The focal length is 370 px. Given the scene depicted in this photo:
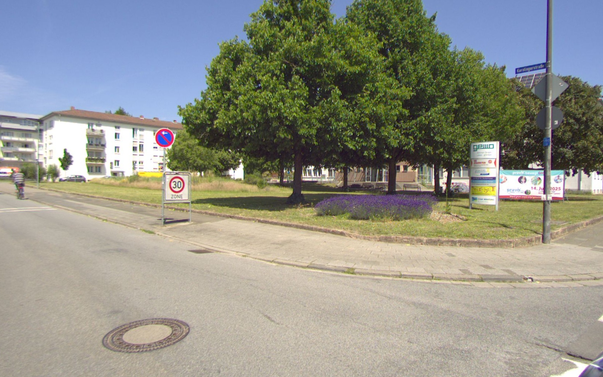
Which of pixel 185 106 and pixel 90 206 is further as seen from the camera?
pixel 90 206

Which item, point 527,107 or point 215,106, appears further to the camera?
point 527,107

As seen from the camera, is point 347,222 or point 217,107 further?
point 217,107

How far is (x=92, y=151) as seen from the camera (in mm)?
75646

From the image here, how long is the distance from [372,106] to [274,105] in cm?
441

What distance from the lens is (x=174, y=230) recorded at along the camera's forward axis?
36.0ft

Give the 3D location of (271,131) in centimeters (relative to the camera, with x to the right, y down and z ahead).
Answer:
(-107, -192, 1299)

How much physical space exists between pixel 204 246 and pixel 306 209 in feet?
20.3

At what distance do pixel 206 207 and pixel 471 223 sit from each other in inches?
391

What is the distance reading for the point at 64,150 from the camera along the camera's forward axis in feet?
237

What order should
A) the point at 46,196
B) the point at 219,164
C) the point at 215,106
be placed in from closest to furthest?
the point at 215,106 → the point at 46,196 → the point at 219,164

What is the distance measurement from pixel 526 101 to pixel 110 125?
252ft

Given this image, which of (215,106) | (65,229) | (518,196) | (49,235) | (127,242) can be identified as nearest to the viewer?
(127,242)

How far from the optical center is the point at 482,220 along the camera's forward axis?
11232 mm

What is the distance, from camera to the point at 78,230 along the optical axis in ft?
34.7

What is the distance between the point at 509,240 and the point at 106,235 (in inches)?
394

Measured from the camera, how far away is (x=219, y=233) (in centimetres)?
1022

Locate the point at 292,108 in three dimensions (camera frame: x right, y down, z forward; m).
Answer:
(-0.30, -2.57, 12.29)

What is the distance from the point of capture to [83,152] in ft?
244

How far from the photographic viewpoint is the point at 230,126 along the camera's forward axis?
14.0 meters

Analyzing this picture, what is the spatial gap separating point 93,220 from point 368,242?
34.2ft

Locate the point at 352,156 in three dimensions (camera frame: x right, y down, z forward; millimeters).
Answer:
(3001, -1782, 21456)

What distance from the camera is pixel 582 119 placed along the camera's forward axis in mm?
26629
